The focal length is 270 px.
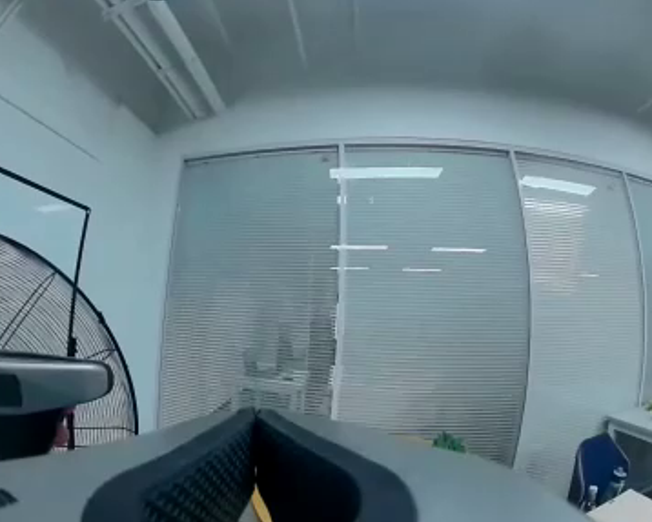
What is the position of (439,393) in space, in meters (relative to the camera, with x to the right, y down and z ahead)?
(0.678, 0.742, 1.499)

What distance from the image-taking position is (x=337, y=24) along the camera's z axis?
1929mm

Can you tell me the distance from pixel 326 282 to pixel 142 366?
4.533 feet

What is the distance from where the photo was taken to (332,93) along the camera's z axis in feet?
6.43

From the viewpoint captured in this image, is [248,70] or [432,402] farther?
[248,70]

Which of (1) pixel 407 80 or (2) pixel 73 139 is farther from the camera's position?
(1) pixel 407 80

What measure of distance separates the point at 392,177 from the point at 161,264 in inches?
66.53

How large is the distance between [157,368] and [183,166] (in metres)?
1.54

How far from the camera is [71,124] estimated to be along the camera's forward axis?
45.15 inches

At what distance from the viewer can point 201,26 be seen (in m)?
1.73

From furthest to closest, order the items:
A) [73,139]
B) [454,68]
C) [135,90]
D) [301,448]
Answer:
[454,68]
[135,90]
[73,139]
[301,448]

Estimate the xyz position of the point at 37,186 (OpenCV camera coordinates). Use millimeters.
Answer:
(-1387, -403, 861)

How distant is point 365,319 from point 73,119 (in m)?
2.22

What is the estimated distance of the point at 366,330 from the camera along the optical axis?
62.66 inches

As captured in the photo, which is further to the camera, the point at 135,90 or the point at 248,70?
the point at 248,70

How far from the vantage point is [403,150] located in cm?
184.4

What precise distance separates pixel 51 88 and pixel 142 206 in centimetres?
106.3

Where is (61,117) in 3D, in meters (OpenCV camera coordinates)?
(-1.540, -0.931, 1.066)

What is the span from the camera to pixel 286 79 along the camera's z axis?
6.614 ft

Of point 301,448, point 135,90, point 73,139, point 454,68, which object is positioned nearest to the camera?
point 301,448

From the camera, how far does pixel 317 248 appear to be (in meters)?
1.71

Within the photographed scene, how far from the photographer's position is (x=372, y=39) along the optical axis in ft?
6.82

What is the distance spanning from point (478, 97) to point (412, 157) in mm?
836
